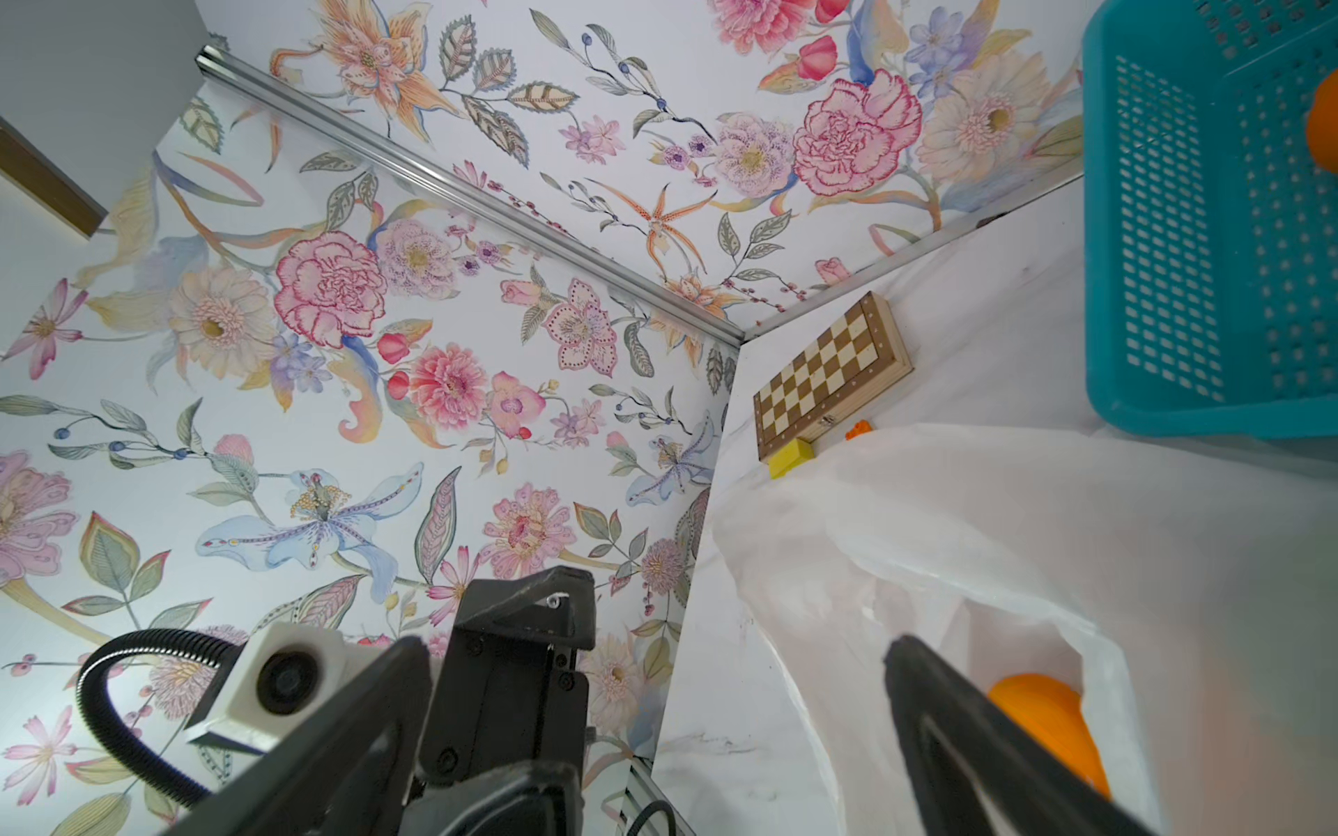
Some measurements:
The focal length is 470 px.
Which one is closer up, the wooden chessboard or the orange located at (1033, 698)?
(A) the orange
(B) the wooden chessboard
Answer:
(A) the orange
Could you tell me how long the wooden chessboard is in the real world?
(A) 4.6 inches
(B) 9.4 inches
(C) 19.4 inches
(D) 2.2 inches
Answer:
(B) 9.4 inches
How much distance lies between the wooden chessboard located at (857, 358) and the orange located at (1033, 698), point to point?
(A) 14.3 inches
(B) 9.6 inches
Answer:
(A) 14.3 inches
